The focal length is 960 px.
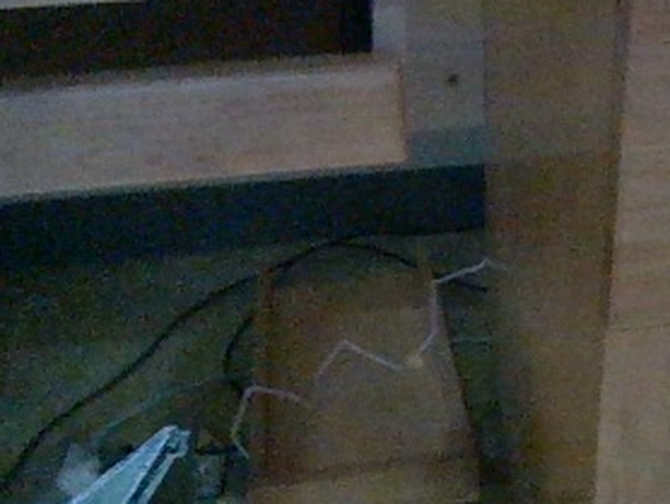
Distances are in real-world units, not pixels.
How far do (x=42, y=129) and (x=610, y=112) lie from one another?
255mm

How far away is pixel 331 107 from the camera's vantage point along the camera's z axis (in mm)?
414

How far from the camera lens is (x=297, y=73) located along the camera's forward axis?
40.7cm

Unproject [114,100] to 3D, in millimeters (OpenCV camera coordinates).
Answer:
(-87, -61, 407)

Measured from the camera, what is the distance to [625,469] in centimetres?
56.7

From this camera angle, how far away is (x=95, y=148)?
0.418m

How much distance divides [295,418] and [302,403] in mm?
23

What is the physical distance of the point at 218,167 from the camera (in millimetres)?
426

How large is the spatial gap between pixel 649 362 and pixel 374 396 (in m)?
0.593

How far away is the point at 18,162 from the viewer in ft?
1.379

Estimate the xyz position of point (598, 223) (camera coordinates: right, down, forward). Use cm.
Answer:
(14.2, -1.6, 50.4)

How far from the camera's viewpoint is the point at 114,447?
1192mm

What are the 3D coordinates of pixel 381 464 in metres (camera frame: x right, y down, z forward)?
(0.051, 0.222, 1.013)

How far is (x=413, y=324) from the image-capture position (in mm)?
1200

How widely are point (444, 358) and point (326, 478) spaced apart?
220 mm

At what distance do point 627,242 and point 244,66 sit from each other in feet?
0.698

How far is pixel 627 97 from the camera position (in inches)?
17.15
